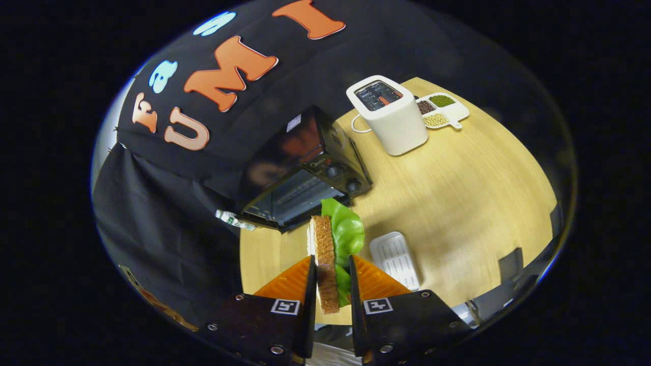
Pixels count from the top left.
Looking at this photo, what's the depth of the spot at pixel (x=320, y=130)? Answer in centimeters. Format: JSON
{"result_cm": 30.9}
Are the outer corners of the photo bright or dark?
Dark
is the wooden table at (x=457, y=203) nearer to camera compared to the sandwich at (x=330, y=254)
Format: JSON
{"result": false}
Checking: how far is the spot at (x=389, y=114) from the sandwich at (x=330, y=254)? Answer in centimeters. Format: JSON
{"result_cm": 29.3}
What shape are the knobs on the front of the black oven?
Round
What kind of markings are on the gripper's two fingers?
Each finger has a square black-and-white marker on it.
